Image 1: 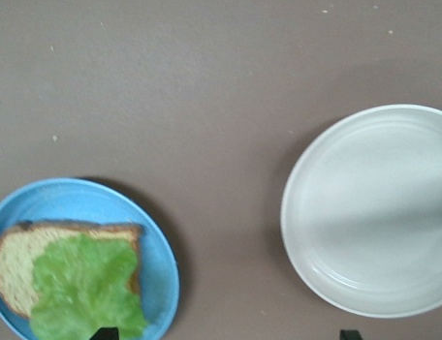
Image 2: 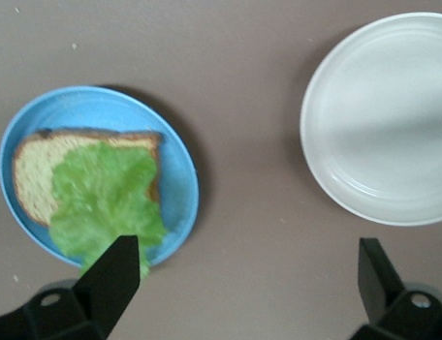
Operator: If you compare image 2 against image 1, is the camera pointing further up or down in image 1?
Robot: up
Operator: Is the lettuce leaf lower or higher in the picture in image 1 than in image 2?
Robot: lower
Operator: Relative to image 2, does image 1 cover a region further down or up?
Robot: up
